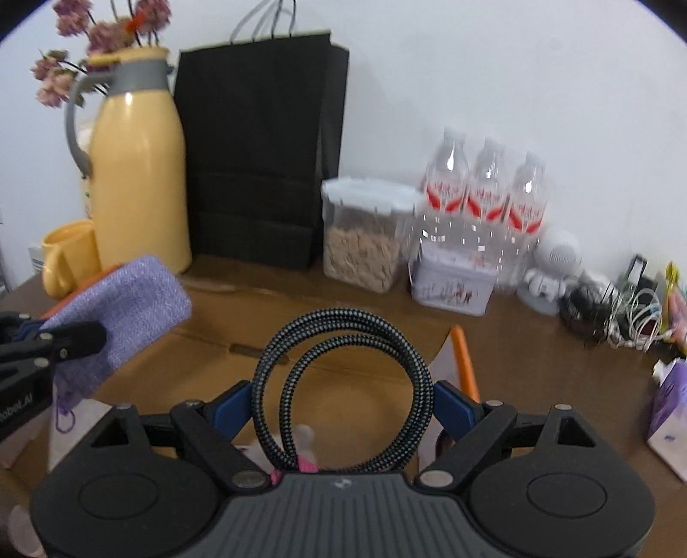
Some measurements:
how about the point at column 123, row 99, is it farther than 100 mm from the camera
yep

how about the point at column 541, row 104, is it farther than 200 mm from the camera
yep

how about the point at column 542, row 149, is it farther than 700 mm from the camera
nope

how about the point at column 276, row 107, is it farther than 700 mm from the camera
nope

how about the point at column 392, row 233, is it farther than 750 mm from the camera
nope

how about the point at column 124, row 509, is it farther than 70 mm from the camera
nope

